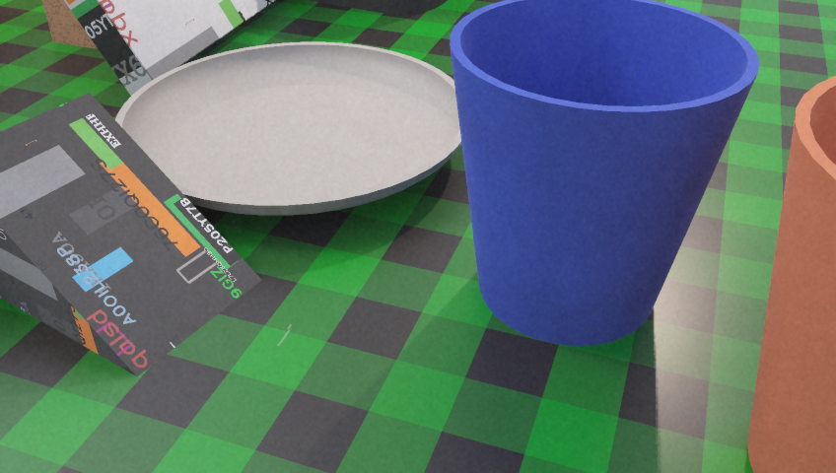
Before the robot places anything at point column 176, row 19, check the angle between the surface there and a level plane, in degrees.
59
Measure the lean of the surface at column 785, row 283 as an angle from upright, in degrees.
8
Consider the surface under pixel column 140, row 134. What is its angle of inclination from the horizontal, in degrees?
37
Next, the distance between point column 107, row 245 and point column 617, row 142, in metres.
0.16
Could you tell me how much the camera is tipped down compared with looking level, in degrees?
36
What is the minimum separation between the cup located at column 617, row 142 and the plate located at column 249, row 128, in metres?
0.03
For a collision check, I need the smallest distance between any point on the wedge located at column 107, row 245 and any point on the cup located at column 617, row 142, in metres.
0.08
